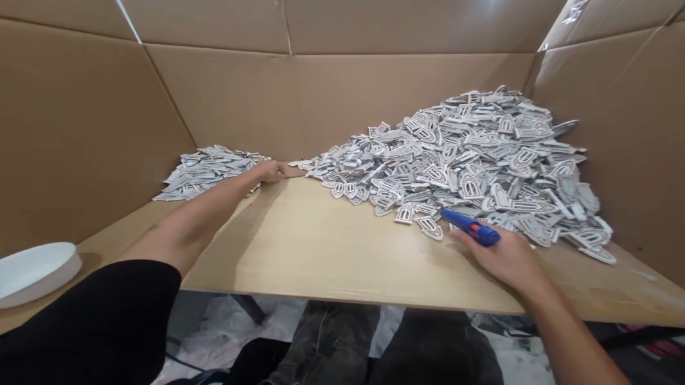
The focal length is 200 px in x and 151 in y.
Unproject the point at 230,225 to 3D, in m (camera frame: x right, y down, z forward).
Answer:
(-0.246, 0.094, 0.458)

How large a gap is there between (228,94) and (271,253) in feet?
2.08

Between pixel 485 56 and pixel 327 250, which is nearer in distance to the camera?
pixel 327 250

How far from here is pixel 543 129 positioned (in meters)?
0.48

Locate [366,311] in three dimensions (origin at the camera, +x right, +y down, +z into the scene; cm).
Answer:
(4.7, 30.7, 42.0)

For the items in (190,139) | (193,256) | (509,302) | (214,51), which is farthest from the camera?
(190,139)

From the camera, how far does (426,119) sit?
0.59m

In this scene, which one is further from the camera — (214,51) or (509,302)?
(214,51)

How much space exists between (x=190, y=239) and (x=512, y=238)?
0.43 m

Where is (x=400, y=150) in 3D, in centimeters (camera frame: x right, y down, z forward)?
(15.7, -15.3, 54.0)

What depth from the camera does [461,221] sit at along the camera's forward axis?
335 mm

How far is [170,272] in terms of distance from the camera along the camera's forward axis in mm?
225

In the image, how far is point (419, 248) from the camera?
15.41 inches

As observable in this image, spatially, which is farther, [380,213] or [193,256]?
[380,213]

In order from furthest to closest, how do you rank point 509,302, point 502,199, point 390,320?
point 390,320, point 502,199, point 509,302

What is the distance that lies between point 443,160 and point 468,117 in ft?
0.60

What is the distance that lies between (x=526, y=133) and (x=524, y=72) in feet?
1.05

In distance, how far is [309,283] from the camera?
1.082ft

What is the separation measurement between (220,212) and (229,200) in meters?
0.03

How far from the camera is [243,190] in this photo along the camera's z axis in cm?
38.7

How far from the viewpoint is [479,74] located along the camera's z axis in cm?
58.3

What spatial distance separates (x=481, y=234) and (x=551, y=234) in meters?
0.22

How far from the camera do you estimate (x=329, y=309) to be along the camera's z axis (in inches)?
16.22
